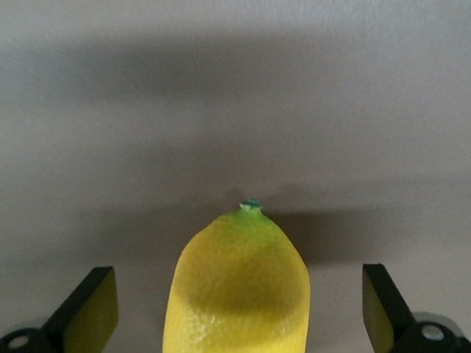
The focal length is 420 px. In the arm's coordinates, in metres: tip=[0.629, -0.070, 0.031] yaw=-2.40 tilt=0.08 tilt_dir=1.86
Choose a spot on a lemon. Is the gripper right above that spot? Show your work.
Lemon: at (240, 300)
Going straight down, the gripper lands at: (240, 271)
Offset right in the picture ≈ 0.003 m
Offset up in the picture ≈ 0.003 m
Picture right, in the arm's axes = (cos(yaw), sin(yaw)) = (cos(-2.40), sin(-2.40)) = (-0.737, -0.675)
Picture up, in the arm's axes = (-sin(yaw), cos(yaw)) = (0.675, -0.737)
Move = offset right × picture right + offset up × picture up = 0.003 × (-0.737, -0.675) + 0.003 × (0.675, -0.737) = (0.000, -0.004) m
Goal = tip + move = (0.629, -0.070) + (0.000, -0.004) = (0.629, -0.074) m
Length of the move = √(0.000² + (-0.004)²) = 0.004 m
Lined up (within 0.02 m)? 0.004 < 0.02, so yes
